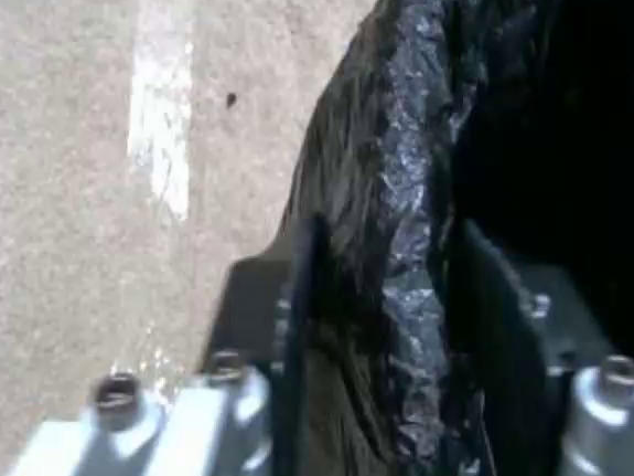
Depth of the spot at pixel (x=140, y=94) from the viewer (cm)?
I'd estimate 42.5 centimetres.

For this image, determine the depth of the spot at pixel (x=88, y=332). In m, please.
I'd estimate 0.356 metres.

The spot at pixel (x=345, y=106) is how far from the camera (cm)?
The depth is 13.9 centimetres.

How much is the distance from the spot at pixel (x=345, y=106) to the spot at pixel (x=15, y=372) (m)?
It comes to 0.290 metres.

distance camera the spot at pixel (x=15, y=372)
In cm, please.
Approximately 33.7 centimetres.

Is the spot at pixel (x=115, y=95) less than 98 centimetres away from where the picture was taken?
Yes.

